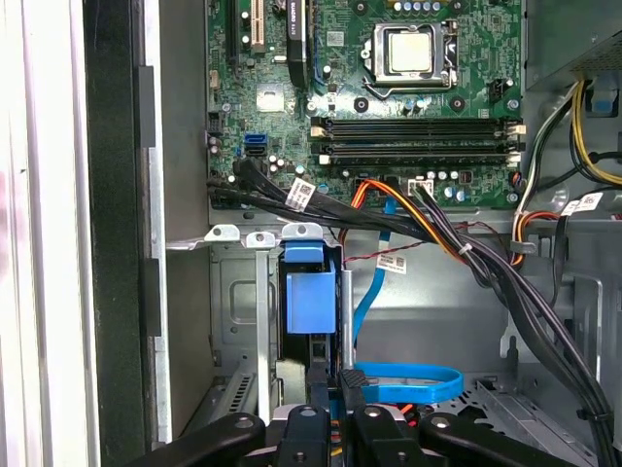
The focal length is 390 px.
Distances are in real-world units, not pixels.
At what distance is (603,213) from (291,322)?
0.205m

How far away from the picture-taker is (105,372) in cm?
15.2

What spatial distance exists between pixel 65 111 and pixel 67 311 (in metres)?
0.172

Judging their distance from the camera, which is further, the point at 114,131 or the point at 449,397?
the point at 449,397

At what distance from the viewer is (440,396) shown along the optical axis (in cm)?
16.7

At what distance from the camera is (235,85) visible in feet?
0.988

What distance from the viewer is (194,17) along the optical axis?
269 millimetres

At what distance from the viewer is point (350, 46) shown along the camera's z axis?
0.300 m

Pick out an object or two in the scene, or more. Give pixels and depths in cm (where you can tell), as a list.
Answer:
- green motherboard (389, 97): 30.1 cm
- disk (309, 297): 16.7 cm
- glossy flat blue cable (416, 393)

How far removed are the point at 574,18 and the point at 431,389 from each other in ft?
0.848

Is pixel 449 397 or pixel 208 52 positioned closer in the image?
pixel 449 397

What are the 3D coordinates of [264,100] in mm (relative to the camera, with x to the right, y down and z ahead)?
(-35, -109, 302)

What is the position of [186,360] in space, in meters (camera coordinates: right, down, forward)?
(-0.078, 0.076, 0.242)

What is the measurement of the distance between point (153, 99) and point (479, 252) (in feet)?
0.688

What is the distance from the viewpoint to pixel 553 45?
274 mm

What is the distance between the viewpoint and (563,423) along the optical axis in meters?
0.258

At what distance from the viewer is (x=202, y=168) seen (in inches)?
11.28

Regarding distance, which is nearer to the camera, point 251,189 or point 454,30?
point 251,189
